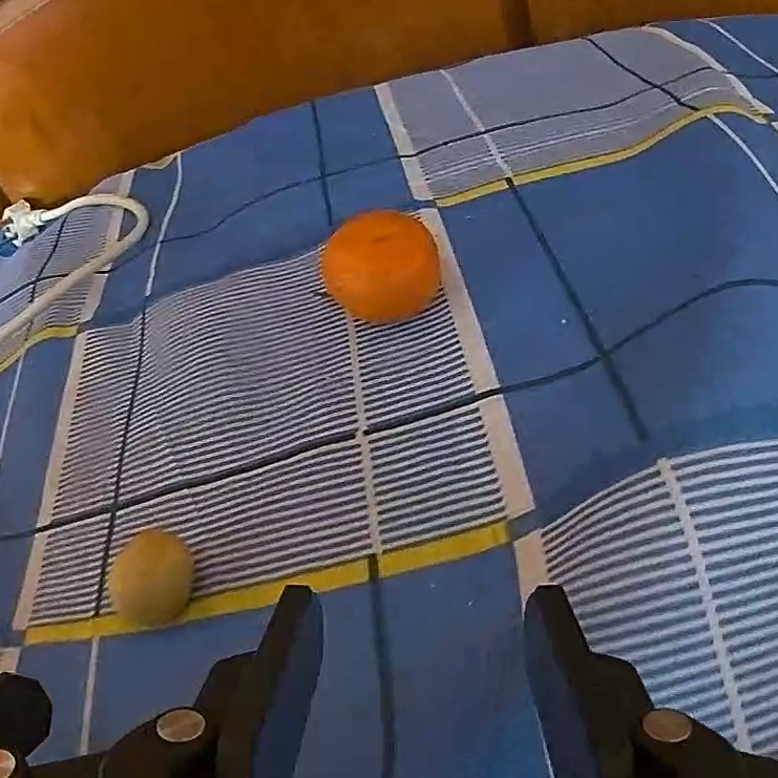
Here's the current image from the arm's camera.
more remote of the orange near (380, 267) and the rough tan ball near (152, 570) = the orange
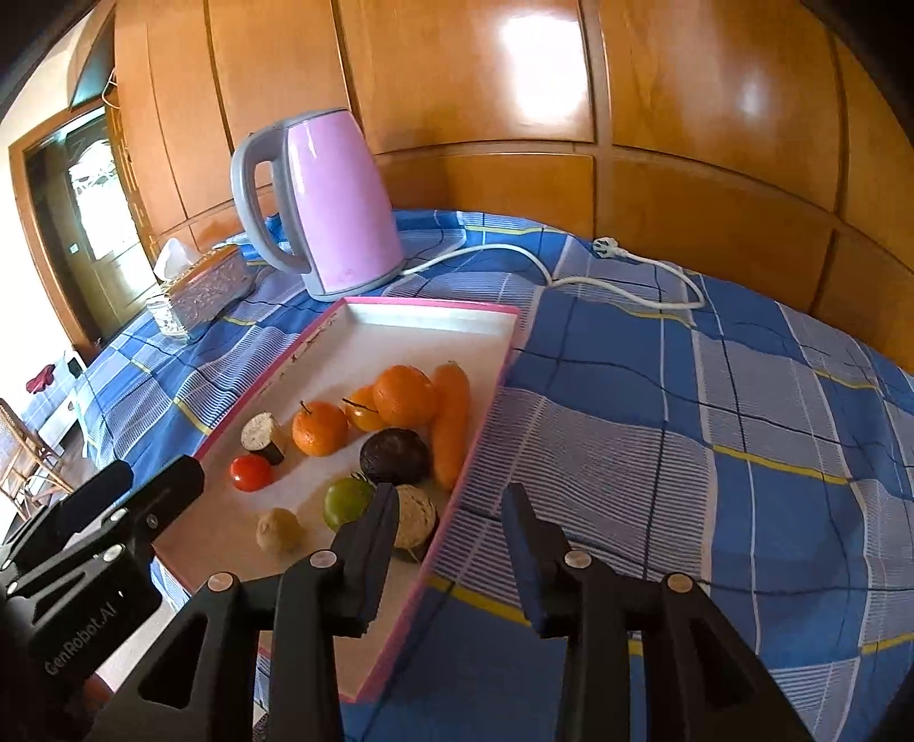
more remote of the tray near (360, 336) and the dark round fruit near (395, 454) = the tray
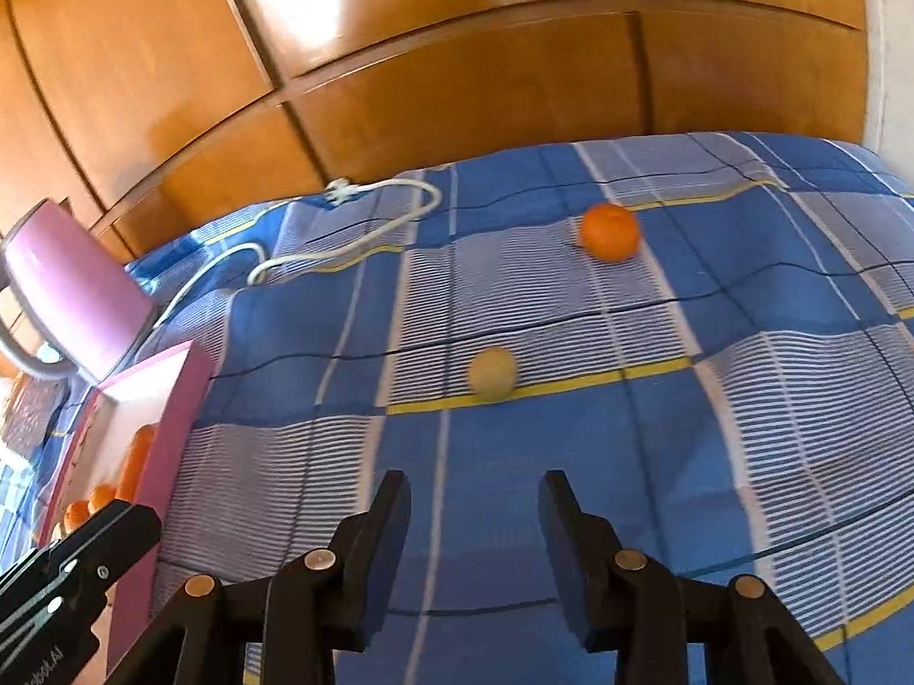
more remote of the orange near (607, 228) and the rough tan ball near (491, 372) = the orange
